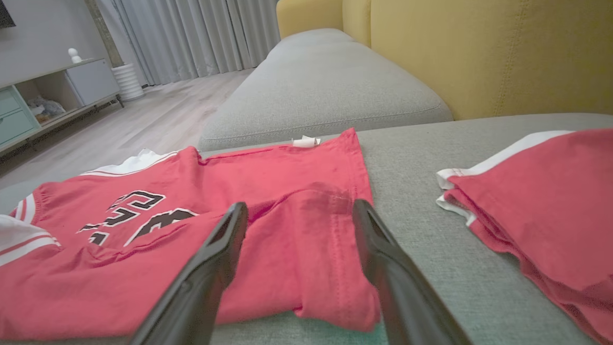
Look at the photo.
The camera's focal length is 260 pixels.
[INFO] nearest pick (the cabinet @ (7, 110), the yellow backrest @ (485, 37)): The yellow backrest
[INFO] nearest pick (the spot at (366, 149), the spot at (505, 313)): The spot at (505, 313)
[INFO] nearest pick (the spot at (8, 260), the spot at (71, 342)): The spot at (71, 342)
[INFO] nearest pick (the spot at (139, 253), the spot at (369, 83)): The spot at (139, 253)
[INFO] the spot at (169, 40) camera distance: 330.4 centimetres
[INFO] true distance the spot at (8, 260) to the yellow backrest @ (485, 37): 68.0 centimetres
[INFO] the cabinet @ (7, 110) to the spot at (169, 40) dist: 216.8 centimetres
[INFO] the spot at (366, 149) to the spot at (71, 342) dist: 29.8 centimetres
